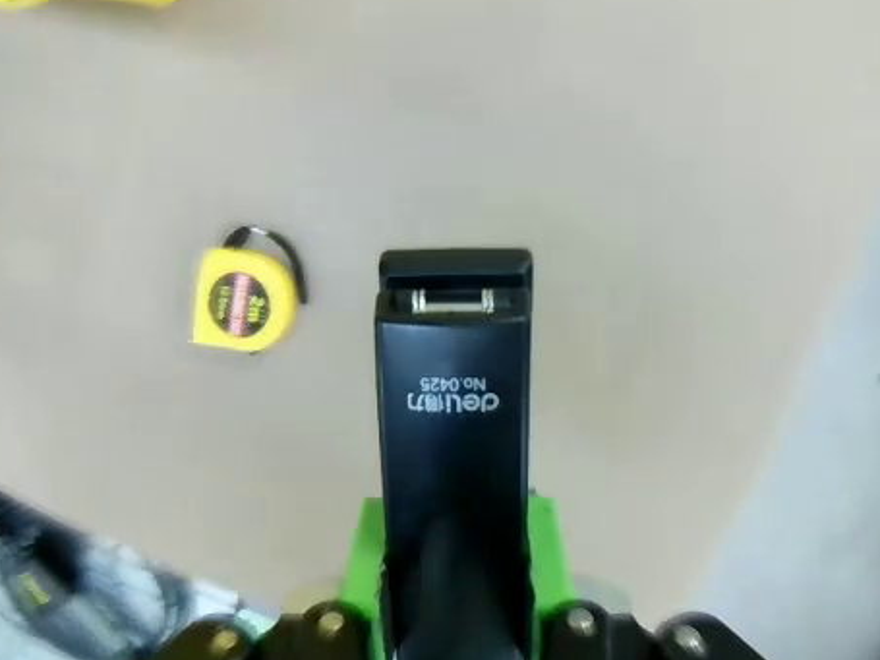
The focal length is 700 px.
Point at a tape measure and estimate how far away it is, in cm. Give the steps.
Location: (250, 293)
Edges: (241, 349), (262, 229)
Span in pixels = √((262 - 241)² + (349 - 229)²) = 122 px
Real span ≈ 7.2 cm
Distance = focal length × real span / span in pixels = 700 × 7.2 / 122 = 41.3 cm
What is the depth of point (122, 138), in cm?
39.7
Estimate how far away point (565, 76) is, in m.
0.386
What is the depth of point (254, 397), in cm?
43.6
